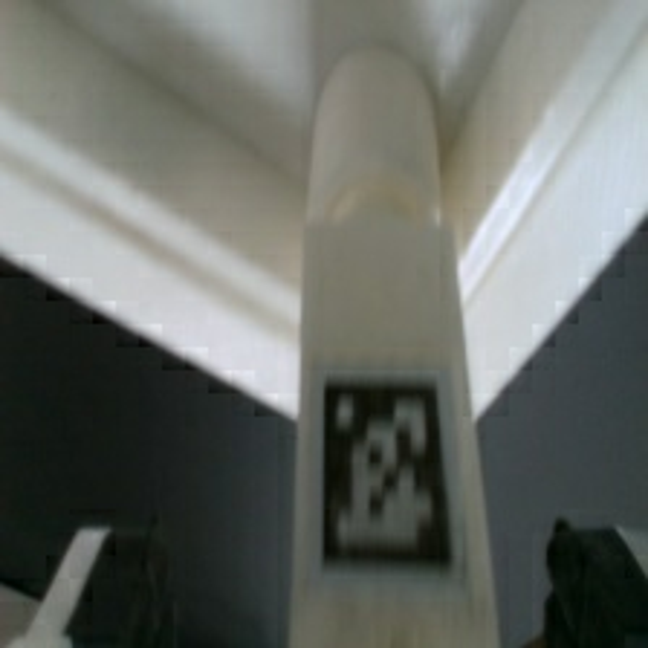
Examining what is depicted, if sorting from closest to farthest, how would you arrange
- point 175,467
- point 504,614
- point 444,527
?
1. point 444,527
2. point 175,467
3. point 504,614

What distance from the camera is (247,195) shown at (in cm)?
12.9

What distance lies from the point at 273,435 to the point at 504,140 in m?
0.13

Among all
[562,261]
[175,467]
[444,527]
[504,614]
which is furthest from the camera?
[504,614]

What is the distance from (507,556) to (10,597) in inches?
13.05

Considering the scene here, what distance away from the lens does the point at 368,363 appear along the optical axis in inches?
3.38

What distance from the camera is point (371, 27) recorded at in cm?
11.5

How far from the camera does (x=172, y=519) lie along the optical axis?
0.829 feet

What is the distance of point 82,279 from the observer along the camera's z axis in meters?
0.13

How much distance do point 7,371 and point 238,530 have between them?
0.12m

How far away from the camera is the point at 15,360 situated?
0.20 metres

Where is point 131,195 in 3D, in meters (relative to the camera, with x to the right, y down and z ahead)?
(-0.049, -0.017, 0.114)

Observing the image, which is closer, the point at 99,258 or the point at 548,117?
the point at 548,117

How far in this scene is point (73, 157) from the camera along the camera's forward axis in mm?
111

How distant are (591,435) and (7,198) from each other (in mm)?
204

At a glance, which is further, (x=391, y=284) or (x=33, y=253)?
(x=33, y=253)

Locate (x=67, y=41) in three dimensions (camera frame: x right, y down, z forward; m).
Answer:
(-0.068, -0.041, 0.120)

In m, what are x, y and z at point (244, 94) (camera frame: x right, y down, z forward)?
(-0.024, -0.035, 0.128)

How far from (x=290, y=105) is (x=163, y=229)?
3.9cm

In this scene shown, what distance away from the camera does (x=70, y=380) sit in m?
0.20

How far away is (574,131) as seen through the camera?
93 millimetres

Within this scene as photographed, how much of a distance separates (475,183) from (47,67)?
10.7 cm
